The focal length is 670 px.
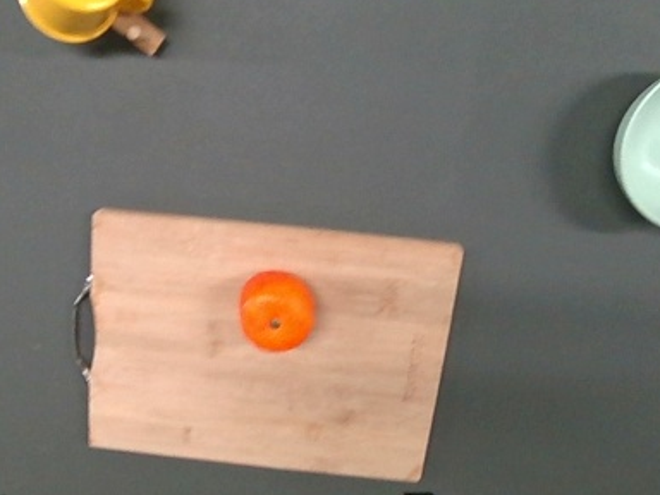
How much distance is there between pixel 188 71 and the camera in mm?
564

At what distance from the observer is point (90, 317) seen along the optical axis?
0.605 meters

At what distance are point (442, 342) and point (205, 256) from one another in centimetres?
22.9

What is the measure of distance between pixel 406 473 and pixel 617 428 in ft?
0.674

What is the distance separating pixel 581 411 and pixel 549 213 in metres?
0.197

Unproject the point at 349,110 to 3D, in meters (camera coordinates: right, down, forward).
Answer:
(0.015, -0.115, 0.580)

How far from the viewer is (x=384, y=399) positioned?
0.630 meters

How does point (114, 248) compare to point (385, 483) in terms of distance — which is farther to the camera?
point (385, 483)

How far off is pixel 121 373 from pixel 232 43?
0.317m

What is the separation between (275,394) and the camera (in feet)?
2.042

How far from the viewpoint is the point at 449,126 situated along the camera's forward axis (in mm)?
588

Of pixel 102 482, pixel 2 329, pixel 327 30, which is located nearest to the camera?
pixel 327 30

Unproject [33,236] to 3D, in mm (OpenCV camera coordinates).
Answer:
(-273, -11, 587)

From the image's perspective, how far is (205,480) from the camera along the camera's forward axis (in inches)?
25.63

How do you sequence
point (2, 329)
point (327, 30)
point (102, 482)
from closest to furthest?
point (327, 30) < point (2, 329) < point (102, 482)

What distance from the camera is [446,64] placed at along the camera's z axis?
57.7 cm

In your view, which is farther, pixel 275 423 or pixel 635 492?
pixel 635 492

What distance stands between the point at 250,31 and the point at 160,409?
354 mm

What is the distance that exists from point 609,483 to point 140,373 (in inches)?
18.55

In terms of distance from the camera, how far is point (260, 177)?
0.588m

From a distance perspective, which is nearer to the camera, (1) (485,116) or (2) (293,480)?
(1) (485,116)

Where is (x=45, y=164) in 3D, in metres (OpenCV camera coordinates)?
(-0.254, -0.075, 0.574)

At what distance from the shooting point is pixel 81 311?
604 mm
